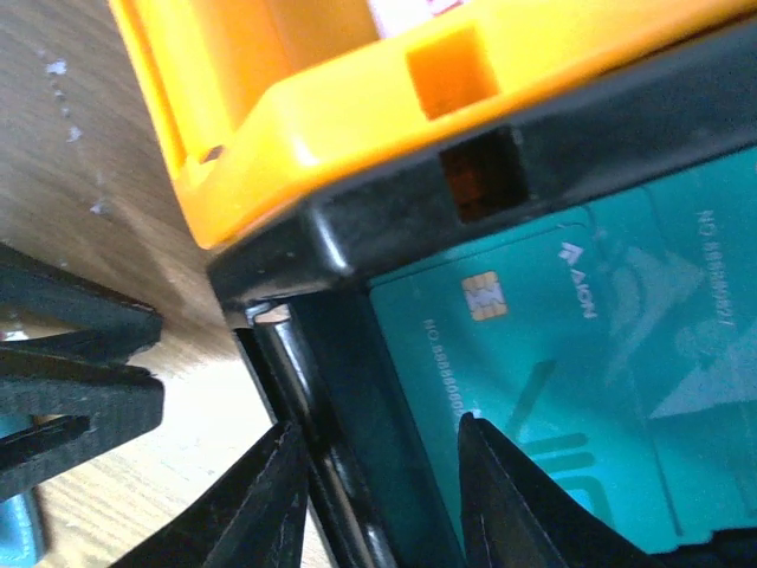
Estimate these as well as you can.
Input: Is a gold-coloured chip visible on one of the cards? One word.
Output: Yes
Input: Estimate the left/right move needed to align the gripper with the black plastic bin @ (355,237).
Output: Should be 0.1in left.
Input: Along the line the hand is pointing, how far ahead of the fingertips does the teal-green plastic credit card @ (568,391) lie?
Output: 0.7in along the approach axis.
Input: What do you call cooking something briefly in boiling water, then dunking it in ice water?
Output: Blanching
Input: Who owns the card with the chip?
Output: I can't tell who owns it from the photo.
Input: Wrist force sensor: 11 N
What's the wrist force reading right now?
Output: The wrist force sensor reads 11 N.
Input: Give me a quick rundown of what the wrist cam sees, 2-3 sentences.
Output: A black plastic bin holding teal cards fills much of the view, with a yellow-orange bin along the top. Dark gripper fingers poke in from the bottom, and more black prongs show at the left. It's all on a brown wood-look surface.
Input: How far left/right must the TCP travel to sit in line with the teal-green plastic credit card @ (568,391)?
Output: My estimate is 1.8in right.
